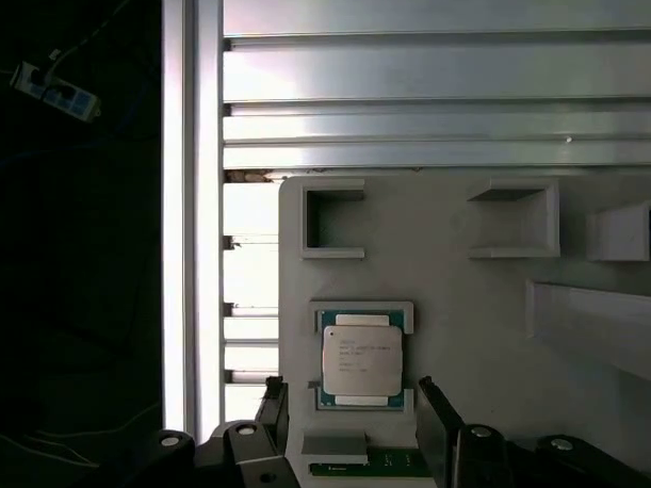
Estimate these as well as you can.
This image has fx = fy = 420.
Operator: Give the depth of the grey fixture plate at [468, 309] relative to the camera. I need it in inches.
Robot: 9.4in
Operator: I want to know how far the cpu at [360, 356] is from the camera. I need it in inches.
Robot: 8.9in
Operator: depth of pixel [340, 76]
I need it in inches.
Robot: 9.9in
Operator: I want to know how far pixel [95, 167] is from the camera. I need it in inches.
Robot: 42.5in
